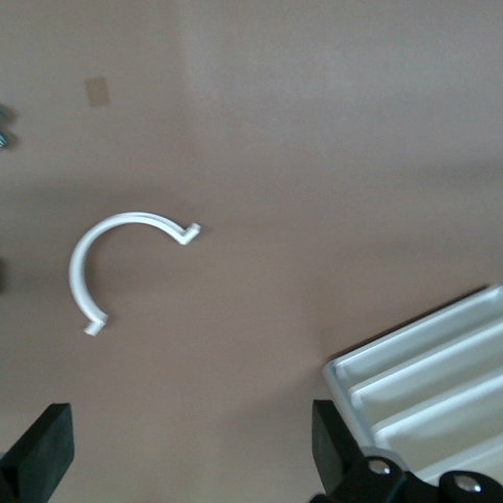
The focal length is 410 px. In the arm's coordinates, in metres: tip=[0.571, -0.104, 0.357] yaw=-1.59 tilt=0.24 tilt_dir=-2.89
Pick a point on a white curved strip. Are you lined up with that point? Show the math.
White curved strip: pixel (180, 235)
Spot straight below the gripper: (191, 213)
Error right in the picture ≈ -0.015 m
Error up in the picture ≈ -0.021 m
Picture right, in the arm's axes = (cos(yaw), sin(yaw)) = (cos(-1.59), sin(-1.59)) = (-0.019, -1.000)
Picture up, in the arm's axes = (-sin(yaw), cos(yaw)) = (1.000, -0.019)
Move = error right × picture right + error up × picture up = -0.015 × (-0.019, -1.000) + (-0.021) × (1.000, -0.019) = (-0.021, 0.015) m
Goal = tip + move = (0.571, -0.104) + (-0.021, 0.015) = (0.550, -0.089) m
Distance to move = √((-0.021)² + 0.015²) = 0.026 m
Lined up (within 0.02 m)? 0.026 ≥ 0.02, so no
